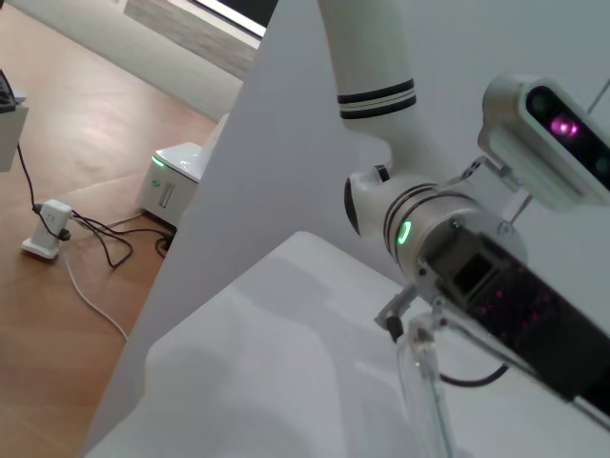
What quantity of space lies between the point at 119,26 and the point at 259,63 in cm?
357.1

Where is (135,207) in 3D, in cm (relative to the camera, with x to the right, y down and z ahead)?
(-66.7, -8.8, 220.1)

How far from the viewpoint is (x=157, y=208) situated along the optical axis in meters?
2.138

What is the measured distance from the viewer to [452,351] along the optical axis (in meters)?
0.651

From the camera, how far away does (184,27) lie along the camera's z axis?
430.9cm

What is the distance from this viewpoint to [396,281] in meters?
0.754

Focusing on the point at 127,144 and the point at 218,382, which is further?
the point at 127,144

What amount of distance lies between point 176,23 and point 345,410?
433.2 cm

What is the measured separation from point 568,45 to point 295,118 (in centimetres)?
32.4

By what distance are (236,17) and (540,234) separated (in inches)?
162.58

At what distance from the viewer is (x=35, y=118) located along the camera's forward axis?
2.430 meters

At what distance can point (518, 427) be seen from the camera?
57.3 centimetres

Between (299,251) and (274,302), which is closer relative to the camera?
(274,302)

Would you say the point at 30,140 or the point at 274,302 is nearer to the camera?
the point at 274,302

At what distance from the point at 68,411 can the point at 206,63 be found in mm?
3226

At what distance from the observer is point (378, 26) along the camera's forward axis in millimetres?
385

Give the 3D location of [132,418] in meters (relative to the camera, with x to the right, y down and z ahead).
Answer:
(-0.103, 0.109, 0.338)

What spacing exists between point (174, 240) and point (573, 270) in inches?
21.12

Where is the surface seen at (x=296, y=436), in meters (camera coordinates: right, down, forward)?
(-0.010, 0.138, 0.390)

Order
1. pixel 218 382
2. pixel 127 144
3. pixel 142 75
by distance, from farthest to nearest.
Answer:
pixel 142 75 → pixel 127 144 → pixel 218 382

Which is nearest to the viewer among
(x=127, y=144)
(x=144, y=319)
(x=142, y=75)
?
(x=144, y=319)

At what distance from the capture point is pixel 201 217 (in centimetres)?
81.8

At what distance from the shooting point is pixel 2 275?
1.517m
